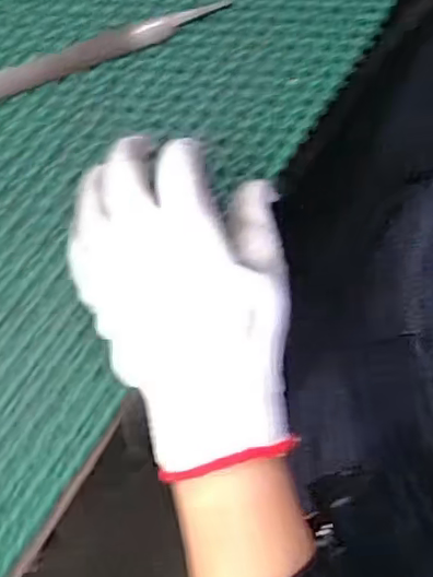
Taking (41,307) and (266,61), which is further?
(266,61)

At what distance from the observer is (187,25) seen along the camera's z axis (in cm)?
41.4

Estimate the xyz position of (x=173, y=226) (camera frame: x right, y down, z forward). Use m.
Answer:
(-0.021, -0.030, 0.312)

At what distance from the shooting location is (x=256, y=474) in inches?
11.59

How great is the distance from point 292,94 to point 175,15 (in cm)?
9.7

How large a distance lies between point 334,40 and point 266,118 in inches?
2.91

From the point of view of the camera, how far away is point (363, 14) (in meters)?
0.419

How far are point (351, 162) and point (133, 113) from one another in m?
0.279

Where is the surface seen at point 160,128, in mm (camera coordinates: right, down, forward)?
(-35, -101, 394)

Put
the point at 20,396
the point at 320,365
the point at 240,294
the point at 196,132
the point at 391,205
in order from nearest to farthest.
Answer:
the point at 240,294 < the point at 20,396 < the point at 196,132 < the point at 320,365 < the point at 391,205

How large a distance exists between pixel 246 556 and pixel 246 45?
302mm

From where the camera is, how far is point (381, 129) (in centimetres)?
60.5

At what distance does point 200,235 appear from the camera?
0.310 meters

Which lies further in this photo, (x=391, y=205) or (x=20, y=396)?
(x=391, y=205)

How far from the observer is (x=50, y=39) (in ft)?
1.358

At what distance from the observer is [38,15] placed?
417 millimetres

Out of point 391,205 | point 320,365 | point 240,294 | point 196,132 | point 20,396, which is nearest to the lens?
point 240,294

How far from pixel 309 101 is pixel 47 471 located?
0.267 meters

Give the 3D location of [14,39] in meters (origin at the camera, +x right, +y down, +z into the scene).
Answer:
(-0.138, -0.169, 0.415)

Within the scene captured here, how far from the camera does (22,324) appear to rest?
0.366m

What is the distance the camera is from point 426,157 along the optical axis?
0.595m

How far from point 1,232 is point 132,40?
15.4 centimetres
